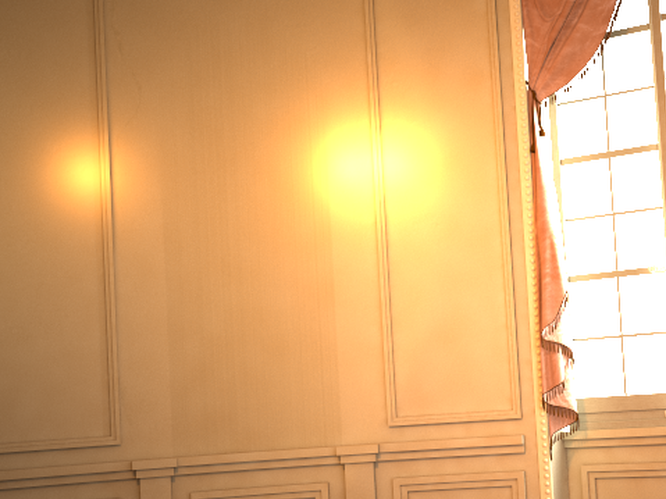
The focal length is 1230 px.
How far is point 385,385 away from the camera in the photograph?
6.35 m

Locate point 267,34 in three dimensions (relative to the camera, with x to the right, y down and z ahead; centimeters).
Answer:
(-33, -113, 668)

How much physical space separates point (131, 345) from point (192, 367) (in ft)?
1.04

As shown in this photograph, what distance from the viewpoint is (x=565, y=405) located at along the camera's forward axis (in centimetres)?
605

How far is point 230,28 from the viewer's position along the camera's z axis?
263 inches

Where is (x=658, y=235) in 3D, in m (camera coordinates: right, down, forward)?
(1.63, -0.08, 6.07)

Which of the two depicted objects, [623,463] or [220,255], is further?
[220,255]

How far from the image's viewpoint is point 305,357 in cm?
646

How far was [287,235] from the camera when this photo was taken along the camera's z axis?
21.5 ft

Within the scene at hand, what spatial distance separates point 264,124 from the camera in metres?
6.62

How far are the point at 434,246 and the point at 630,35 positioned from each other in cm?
149

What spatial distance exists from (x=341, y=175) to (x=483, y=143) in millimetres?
763

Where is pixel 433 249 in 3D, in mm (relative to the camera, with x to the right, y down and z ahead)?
(515, -1, 6393)

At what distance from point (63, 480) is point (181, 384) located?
0.72m

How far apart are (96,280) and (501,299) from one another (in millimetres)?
2027

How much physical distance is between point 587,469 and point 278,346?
1712 mm

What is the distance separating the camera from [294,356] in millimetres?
6461

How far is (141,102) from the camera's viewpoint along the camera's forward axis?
21.7 ft

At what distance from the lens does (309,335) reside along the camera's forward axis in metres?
6.47
